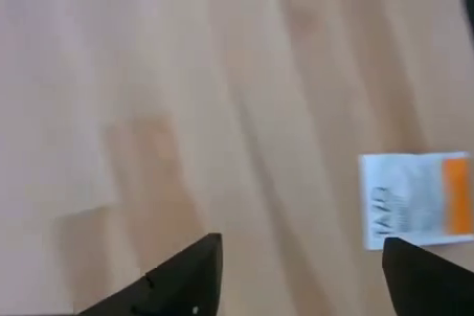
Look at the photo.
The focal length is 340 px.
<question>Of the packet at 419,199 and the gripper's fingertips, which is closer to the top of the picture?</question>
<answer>The packet at 419,199.</answer>
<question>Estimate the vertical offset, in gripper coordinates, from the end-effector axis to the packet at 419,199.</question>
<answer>Down 3.7 cm.</answer>
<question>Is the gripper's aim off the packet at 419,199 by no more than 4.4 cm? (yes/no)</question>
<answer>No.</answer>
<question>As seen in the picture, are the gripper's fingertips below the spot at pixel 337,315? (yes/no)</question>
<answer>No.</answer>
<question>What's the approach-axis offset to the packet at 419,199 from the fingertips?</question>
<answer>About 14.1 cm.</answer>
